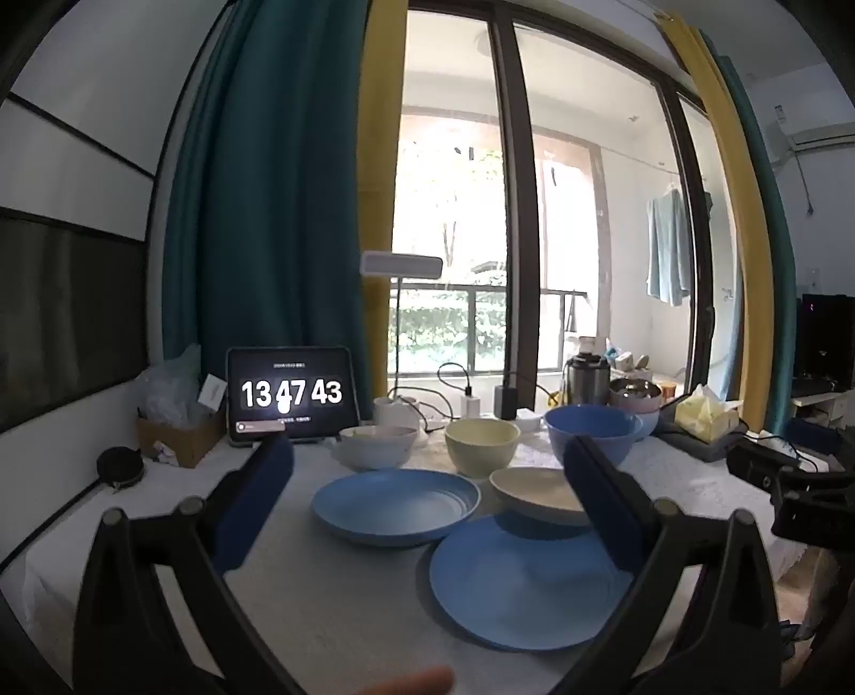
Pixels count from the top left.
What's farther from the viewpoint: the blue plate at (378, 508) or the small white bowl at (369, 447)?
the small white bowl

Looking at the picture, what's the actual width of the cream bowl at (491, 435)?
approx. 99 millimeters

